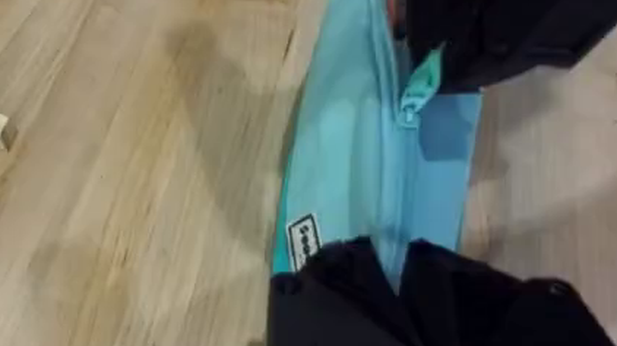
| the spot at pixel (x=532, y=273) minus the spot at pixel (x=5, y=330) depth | 42 mm |
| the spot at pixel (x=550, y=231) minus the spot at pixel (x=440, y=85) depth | 70 mm |
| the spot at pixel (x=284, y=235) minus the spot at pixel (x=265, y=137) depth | -59 mm |
